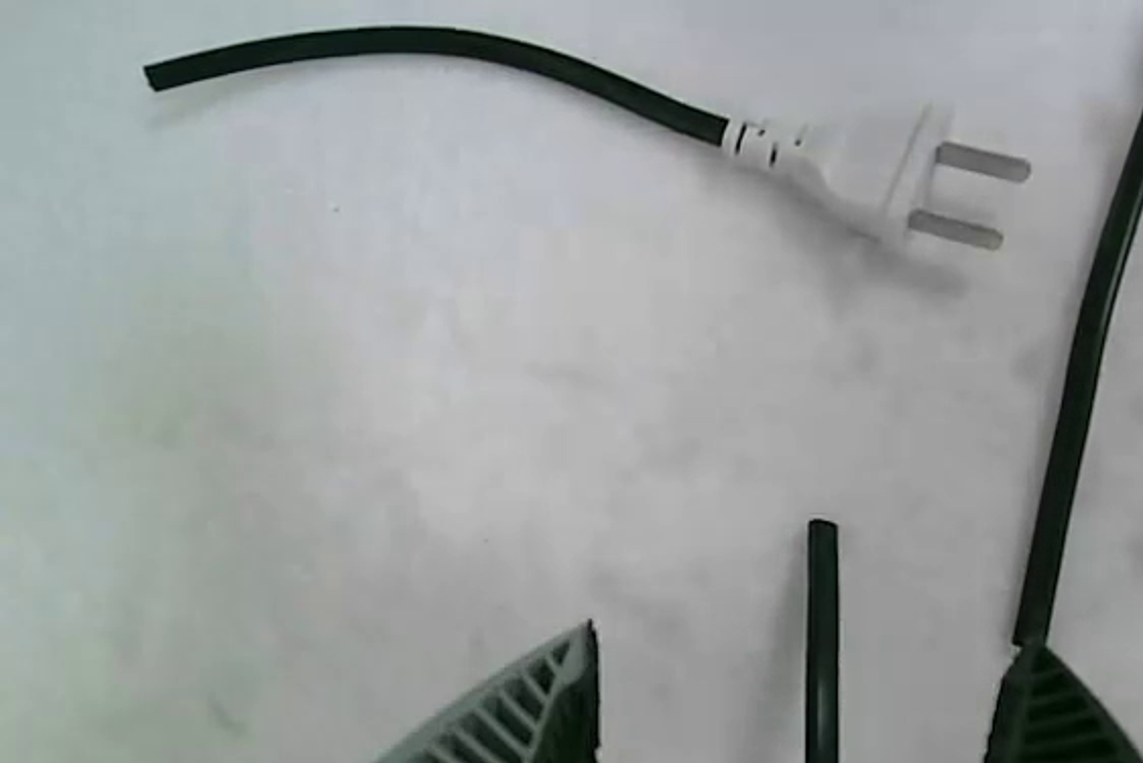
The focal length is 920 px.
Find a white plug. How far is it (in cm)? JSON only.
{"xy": [865, 167], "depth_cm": 16.0}
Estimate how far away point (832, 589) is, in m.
0.156
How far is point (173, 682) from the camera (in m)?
0.184
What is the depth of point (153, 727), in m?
0.183
